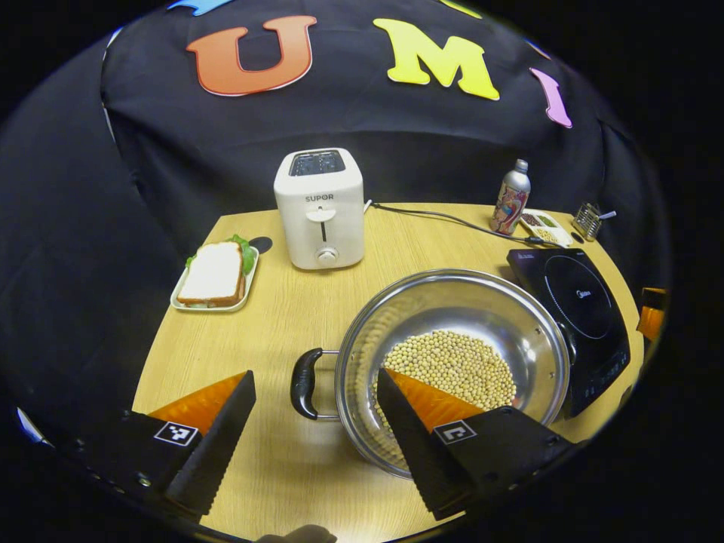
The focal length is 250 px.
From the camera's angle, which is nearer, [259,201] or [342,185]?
[342,185]

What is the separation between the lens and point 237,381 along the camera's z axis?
0.114m

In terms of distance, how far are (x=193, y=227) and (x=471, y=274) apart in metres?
0.686

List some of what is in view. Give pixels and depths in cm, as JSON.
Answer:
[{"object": "small square black-and-white marker", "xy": [176, 434], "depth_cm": 4.9}, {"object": "worktop", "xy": [262, 317], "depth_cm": 31.0}]

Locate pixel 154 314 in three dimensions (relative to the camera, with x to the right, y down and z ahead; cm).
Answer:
(-56.8, 13.7, 47.5)

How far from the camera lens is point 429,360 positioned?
0.878 ft

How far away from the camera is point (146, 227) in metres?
0.442

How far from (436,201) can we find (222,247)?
23.25 inches

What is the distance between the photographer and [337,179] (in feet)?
0.975

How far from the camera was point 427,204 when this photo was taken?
57.3 centimetres

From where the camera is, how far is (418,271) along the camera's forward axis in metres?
0.394

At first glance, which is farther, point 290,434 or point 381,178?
point 381,178

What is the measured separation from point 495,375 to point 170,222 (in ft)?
2.686

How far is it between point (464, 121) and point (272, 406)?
814mm

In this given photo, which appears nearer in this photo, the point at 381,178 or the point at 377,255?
the point at 377,255

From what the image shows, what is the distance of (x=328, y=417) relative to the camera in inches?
8.44

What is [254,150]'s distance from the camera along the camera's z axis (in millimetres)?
462

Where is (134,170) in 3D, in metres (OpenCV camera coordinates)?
(-0.562, -0.309, 0.352)
